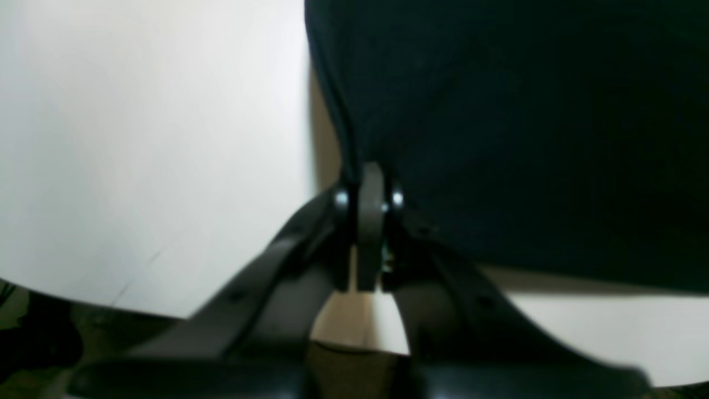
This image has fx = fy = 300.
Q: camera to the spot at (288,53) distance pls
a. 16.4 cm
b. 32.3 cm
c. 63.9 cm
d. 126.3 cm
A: a.
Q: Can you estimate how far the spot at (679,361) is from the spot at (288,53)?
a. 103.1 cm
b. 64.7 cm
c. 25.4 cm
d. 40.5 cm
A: c.
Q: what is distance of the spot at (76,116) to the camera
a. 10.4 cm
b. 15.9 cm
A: b.
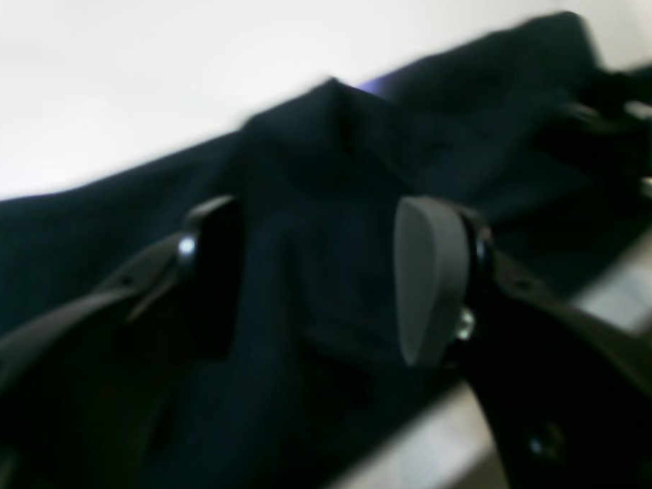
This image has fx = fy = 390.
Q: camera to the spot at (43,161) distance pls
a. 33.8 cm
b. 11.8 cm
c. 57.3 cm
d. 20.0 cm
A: d.
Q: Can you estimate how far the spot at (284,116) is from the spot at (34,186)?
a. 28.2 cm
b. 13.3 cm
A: b.
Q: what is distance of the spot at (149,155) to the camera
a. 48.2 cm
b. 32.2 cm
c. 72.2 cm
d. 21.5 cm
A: d.
